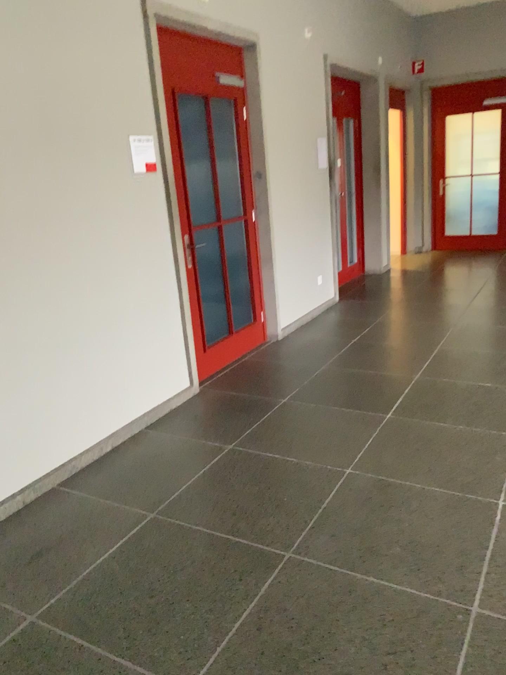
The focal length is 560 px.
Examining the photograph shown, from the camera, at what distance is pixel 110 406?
3.23 m

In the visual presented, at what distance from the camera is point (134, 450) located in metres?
3.13

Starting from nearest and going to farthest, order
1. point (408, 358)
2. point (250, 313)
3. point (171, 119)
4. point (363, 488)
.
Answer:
point (363, 488), point (171, 119), point (408, 358), point (250, 313)

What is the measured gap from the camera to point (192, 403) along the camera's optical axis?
146 inches

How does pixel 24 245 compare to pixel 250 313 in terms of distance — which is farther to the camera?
pixel 250 313

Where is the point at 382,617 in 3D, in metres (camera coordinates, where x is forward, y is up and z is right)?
(1.85, -0.95, 0.43)

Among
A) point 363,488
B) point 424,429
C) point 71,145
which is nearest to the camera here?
point 363,488

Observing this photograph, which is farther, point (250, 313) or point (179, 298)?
point (250, 313)

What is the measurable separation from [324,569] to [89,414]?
62.7 inches

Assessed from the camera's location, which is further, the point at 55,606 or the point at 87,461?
the point at 87,461

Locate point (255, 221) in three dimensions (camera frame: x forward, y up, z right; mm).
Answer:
(4668, 904, 32)

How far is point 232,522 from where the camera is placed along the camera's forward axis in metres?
2.42

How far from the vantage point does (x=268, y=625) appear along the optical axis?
1847 millimetres

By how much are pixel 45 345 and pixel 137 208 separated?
1.03m

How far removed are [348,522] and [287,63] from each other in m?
3.95

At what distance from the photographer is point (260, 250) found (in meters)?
4.73

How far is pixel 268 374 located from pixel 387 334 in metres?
1.24

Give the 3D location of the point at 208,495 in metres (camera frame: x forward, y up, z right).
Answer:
(2.63, -0.78, -0.21)

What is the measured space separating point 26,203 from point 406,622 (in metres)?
2.35

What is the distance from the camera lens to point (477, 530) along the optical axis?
2.23m

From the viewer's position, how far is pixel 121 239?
3.23 m

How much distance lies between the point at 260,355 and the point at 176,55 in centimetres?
226

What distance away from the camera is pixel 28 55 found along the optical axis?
258cm
